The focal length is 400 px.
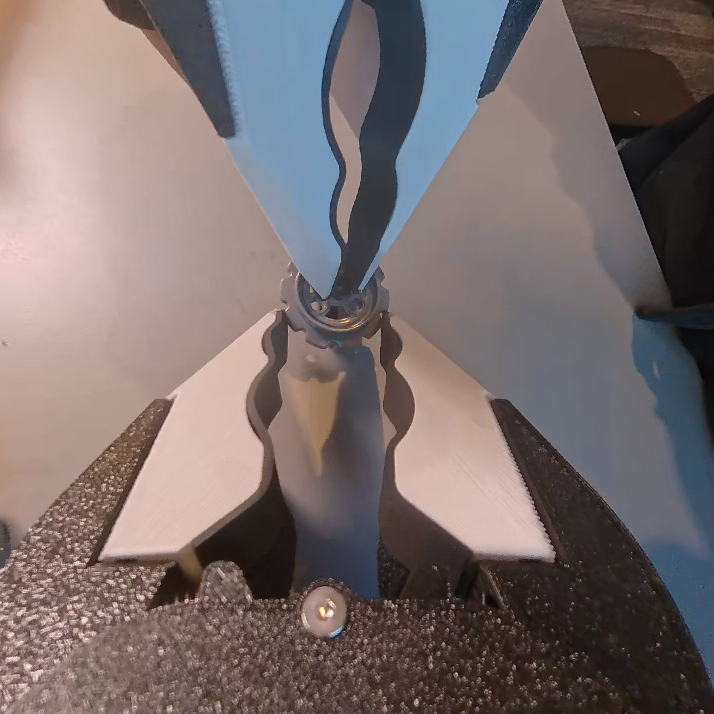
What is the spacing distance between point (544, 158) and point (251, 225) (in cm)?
17.4

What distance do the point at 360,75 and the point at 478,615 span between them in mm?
126

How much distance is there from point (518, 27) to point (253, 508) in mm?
113

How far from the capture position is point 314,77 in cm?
7.6

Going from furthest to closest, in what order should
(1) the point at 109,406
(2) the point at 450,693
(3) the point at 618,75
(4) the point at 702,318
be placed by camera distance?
(3) the point at 618,75 → (4) the point at 702,318 → (1) the point at 109,406 → (2) the point at 450,693

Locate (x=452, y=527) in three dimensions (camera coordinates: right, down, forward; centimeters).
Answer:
(1.5, 2.8, 6.7)

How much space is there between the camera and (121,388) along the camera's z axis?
14.5 centimetres

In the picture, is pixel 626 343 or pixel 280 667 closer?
pixel 280 667

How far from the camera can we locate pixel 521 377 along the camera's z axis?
18.5 cm

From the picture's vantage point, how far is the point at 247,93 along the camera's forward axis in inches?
2.88

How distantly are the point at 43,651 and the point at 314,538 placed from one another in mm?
102

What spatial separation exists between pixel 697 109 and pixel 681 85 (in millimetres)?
230

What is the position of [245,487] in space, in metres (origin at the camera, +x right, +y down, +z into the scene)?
(-0.021, 0.024, 0.072)

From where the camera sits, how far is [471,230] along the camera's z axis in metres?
0.21

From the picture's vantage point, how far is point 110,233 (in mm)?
164

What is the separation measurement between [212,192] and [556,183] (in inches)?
7.32

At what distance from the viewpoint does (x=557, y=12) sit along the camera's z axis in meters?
0.29

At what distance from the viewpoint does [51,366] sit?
0.14m

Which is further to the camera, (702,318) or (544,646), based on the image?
(702,318)

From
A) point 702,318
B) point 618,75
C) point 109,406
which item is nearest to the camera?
point 109,406

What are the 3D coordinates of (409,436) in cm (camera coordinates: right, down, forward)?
(1.1, 1.7, 8.5)

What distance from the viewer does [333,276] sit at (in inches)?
4.73
